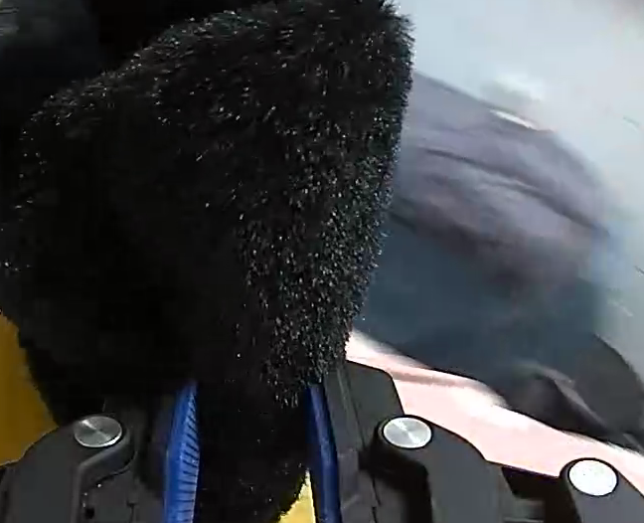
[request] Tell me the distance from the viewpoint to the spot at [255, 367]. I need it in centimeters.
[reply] 9.0
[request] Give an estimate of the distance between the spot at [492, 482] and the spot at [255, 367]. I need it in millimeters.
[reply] 38
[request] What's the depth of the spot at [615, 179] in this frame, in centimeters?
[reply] 146.5
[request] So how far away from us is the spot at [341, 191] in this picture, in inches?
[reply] 3.4
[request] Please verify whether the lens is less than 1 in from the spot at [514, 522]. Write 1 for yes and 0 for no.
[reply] 0
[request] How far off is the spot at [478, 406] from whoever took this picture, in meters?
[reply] 0.620
